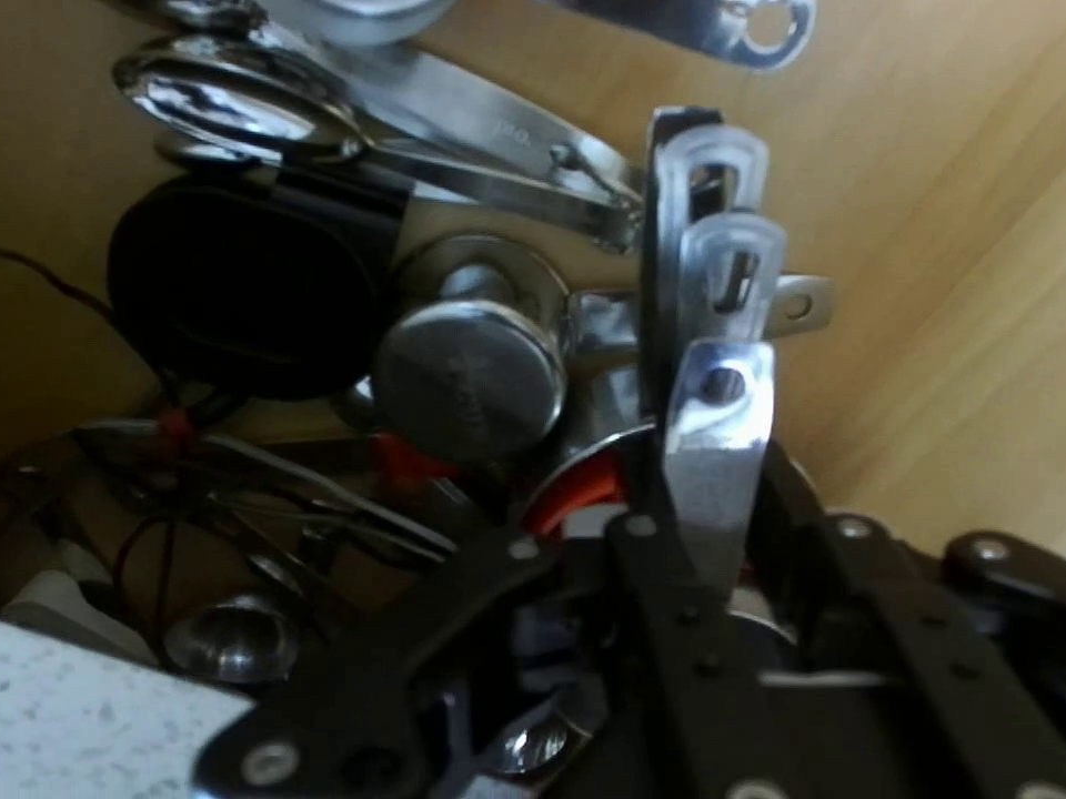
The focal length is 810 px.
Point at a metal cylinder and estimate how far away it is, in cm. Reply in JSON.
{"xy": [469, 377], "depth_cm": 18.8}
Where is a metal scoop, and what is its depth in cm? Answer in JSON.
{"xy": [235, 107], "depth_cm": 17.2}
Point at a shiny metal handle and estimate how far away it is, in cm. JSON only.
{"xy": [718, 406], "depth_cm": 15.7}
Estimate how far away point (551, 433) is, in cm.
19.9
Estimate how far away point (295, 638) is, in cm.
26.6
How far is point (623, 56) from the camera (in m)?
0.182
